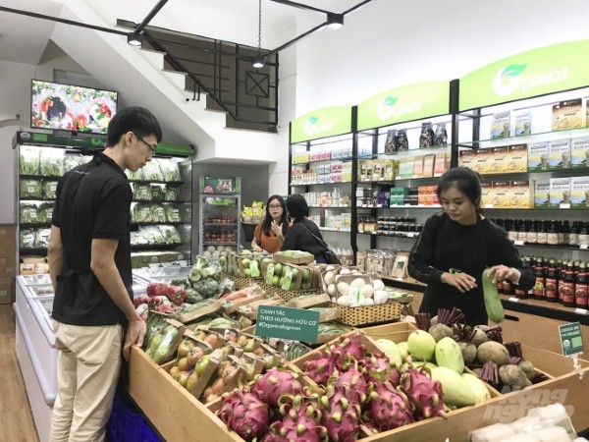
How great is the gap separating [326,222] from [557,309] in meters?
3.40

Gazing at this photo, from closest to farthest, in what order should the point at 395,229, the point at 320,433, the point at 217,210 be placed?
the point at 320,433 → the point at 395,229 → the point at 217,210

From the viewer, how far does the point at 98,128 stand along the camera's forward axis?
6.96m

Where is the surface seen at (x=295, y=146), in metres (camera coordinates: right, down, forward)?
(0.02, -1.20, 7.59)

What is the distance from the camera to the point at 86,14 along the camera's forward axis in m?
6.11

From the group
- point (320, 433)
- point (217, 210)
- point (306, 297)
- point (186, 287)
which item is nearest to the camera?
point (320, 433)

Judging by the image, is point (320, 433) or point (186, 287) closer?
point (320, 433)

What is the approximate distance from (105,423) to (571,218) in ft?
13.5

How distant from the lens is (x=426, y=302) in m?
2.64

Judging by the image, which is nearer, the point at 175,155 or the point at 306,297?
the point at 306,297

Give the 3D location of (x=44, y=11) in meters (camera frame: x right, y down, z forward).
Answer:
(-3.30, -2.77, 6.17)

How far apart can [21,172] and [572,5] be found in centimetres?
671

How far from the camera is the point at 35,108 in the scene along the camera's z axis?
21.6ft

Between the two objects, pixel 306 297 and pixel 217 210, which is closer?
pixel 306 297

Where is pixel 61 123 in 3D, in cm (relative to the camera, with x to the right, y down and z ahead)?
(-337, -141, 675)

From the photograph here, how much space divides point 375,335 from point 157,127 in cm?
134

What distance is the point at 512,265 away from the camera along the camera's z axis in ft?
7.88

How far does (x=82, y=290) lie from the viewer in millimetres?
1993

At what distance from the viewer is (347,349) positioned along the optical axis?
1641mm

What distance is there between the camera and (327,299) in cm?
225

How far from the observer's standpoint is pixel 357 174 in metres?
6.11

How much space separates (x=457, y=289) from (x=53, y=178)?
20.0ft

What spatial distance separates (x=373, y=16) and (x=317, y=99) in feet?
5.08
